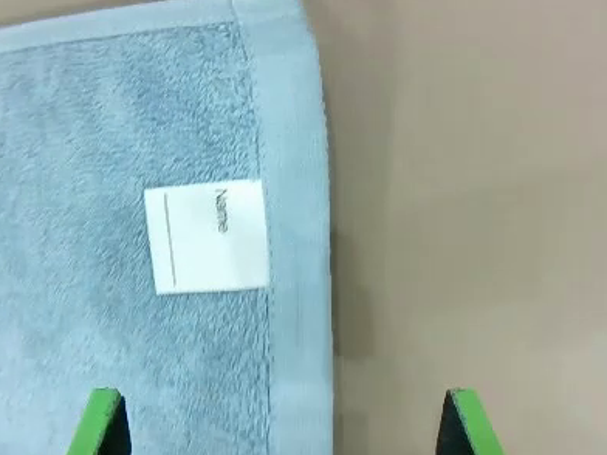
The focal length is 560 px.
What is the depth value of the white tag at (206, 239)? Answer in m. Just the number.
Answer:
0.167
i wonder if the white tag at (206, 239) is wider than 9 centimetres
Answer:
No
